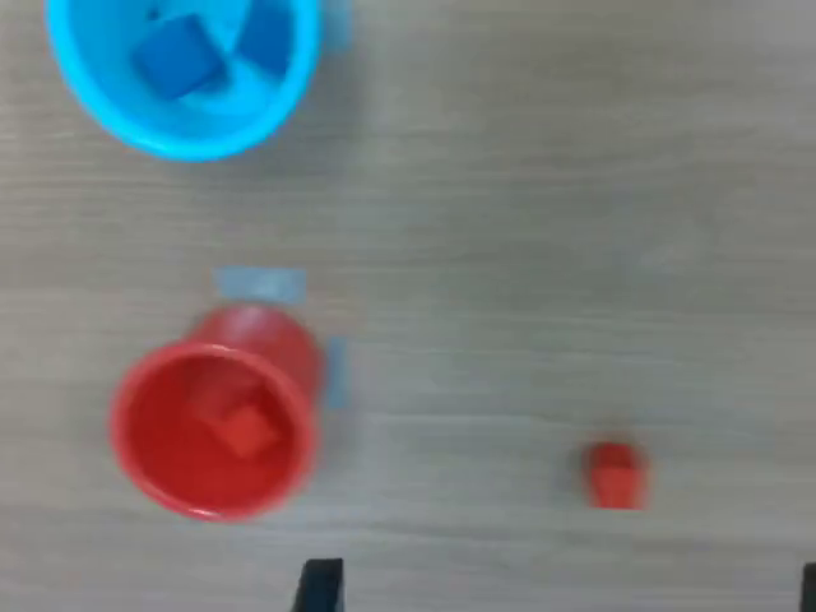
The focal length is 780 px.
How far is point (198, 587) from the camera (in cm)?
49.2
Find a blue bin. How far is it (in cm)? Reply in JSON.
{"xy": [233, 114], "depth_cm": 37.0}
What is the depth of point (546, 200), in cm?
38.5
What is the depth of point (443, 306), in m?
0.41
